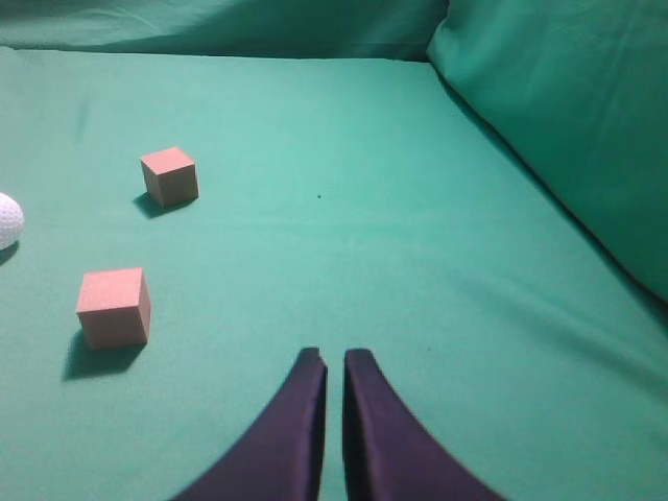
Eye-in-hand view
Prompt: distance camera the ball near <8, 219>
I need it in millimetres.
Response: 328 millimetres

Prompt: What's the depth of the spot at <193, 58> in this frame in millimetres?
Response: 638 millimetres

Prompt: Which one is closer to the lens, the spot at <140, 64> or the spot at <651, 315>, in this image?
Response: the spot at <651, 315>

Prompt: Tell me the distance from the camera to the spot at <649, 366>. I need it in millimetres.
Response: 290 millimetres

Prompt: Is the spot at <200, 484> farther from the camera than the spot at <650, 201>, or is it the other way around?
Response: the spot at <650, 201>

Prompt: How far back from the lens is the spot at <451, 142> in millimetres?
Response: 499 millimetres

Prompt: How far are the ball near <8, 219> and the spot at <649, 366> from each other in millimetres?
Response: 395 millimetres

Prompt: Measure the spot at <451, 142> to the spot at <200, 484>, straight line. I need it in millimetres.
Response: 468 millimetres

